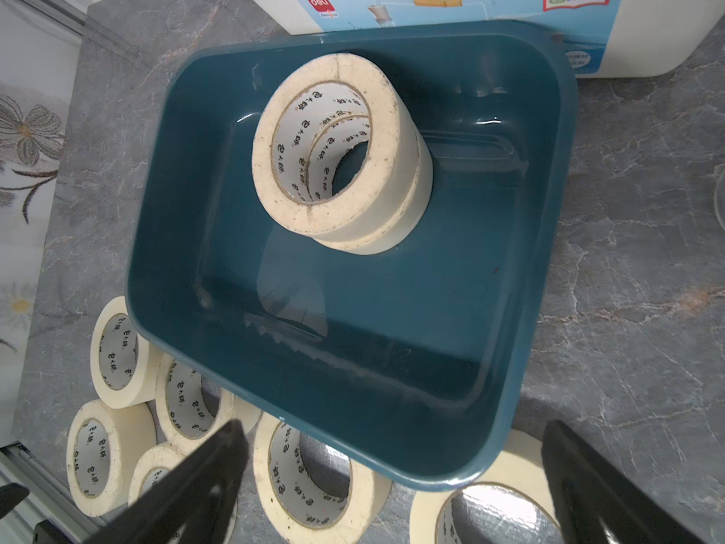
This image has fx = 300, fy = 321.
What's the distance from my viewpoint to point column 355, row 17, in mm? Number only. 188
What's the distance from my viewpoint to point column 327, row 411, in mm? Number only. 217
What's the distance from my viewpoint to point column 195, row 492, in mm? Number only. 80
